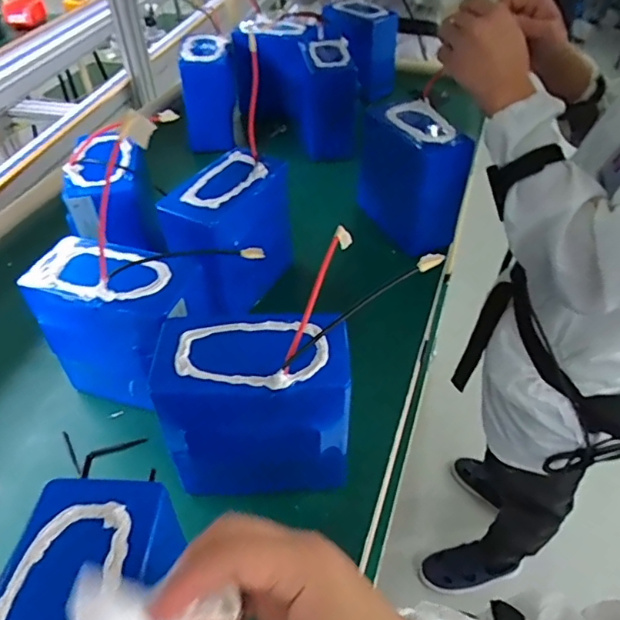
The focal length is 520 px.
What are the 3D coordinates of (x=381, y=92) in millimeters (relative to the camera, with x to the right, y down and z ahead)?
(139, -420, 1013)

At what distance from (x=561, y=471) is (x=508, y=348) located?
0.824ft

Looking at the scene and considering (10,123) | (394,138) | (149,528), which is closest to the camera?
(149,528)

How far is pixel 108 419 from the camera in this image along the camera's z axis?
51.2cm

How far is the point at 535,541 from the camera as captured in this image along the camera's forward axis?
1036mm

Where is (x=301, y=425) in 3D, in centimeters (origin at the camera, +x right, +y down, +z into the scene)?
(-0.6, 8.2, 37.3)

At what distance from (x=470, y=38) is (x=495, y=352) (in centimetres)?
42.0

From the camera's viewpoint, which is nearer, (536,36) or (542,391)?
(536,36)

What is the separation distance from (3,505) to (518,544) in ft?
3.203

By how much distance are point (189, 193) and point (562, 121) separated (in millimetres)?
546

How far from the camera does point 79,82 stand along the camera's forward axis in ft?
7.190

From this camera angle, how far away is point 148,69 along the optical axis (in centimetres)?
141.8

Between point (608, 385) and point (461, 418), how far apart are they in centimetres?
82.8

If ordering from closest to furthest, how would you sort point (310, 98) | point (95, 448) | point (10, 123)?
1. point (95, 448)
2. point (310, 98)
3. point (10, 123)

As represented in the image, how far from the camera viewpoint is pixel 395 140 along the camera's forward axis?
2.036ft

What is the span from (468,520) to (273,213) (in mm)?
1083

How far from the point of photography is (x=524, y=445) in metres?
0.843

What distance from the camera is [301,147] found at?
0.908 m

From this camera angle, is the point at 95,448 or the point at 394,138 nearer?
the point at 95,448

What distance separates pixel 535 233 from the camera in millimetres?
527

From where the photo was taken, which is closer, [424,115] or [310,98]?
[424,115]

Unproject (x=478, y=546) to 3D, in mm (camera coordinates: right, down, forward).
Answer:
(410, 574, 1272)

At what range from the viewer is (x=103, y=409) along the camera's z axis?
20.51 inches
